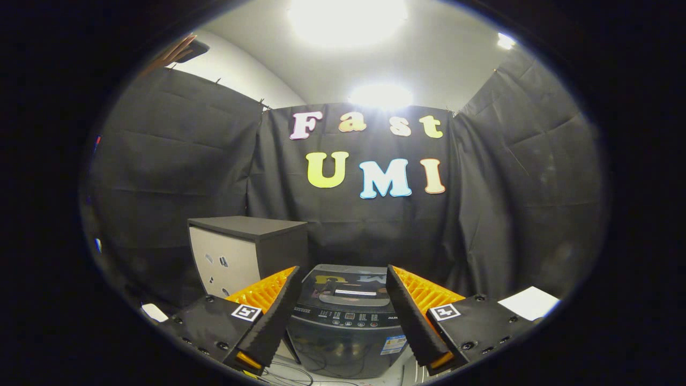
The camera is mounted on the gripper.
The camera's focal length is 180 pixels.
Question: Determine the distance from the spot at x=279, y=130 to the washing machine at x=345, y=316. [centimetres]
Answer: 153

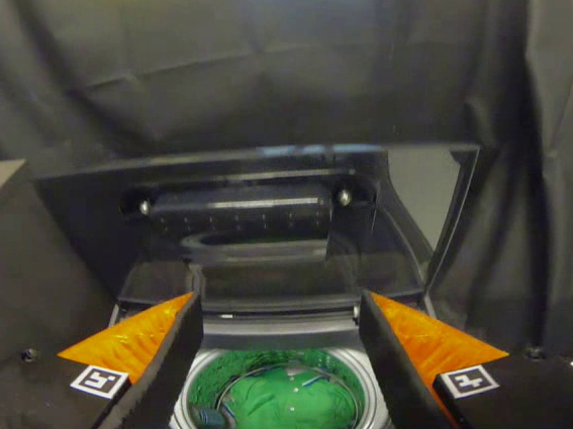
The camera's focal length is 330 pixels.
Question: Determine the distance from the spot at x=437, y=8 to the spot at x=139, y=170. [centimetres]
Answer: 78

